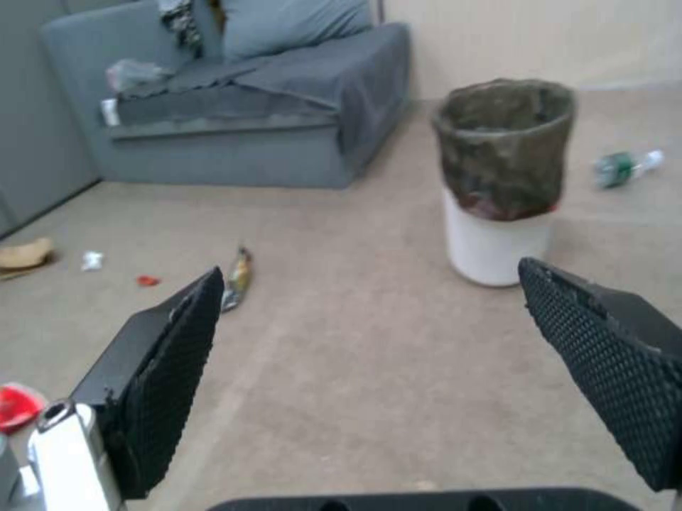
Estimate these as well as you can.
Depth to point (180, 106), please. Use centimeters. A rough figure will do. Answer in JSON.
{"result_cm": 126}
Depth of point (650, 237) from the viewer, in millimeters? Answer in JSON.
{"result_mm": 707}
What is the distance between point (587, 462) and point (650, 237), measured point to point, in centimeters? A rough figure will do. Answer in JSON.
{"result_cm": 48}
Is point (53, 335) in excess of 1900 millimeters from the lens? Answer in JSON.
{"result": false}
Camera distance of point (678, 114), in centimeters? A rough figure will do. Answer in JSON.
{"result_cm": 109}
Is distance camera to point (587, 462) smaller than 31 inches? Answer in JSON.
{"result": true}
